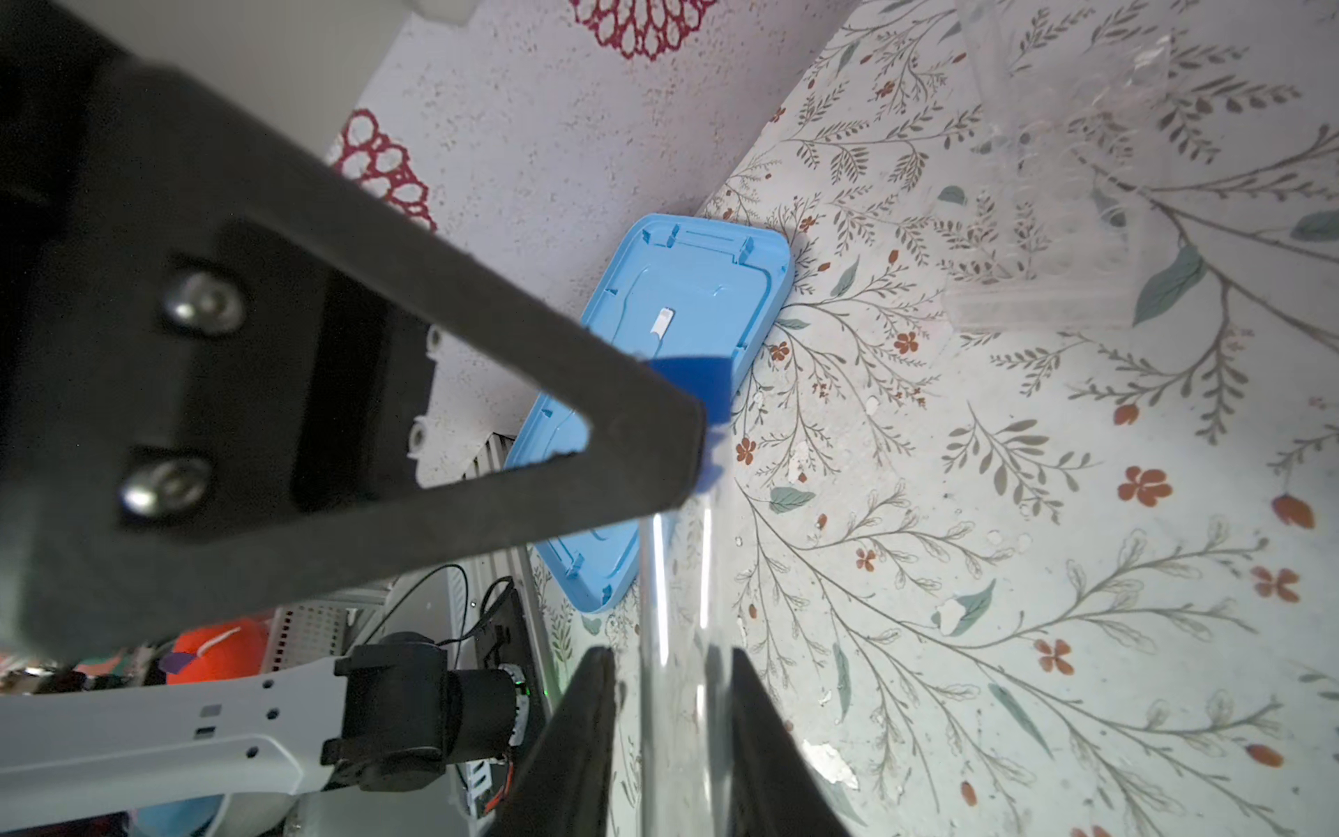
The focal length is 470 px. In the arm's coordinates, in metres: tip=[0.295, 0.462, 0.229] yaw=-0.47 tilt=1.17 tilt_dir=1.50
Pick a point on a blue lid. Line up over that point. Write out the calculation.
Blue lid: pixel (694, 286)
Going straight down, the gripper lands at: (942, 691)
Offset right in the picture ≈ -0.118 m
Offset up in the picture ≈ 0.311 m
Picture right, in the arm's axes = (cos(yaw), sin(yaw)) = (cos(-0.47), sin(-0.47)) = (0.892, -0.453)
Picture up, in the arm's axes = (-sin(yaw), cos(yaw)) = (0.453, 0.892)
Move = offset right × picture right + offset up × picture up = -0.118 × (0.892, -0.453) + 0.311 × (0.453, 0.892) = (0.036, 0.331) m
New position = tip + move = (0.295, 0.462) + (0.036, 0.331) = (0.331, 0.793) m
Distance to move = √(0.036² + 0.331²) = 0.333 m
Lined up already (within 0.02 m)? 0.333 ≥ 0.02, so no
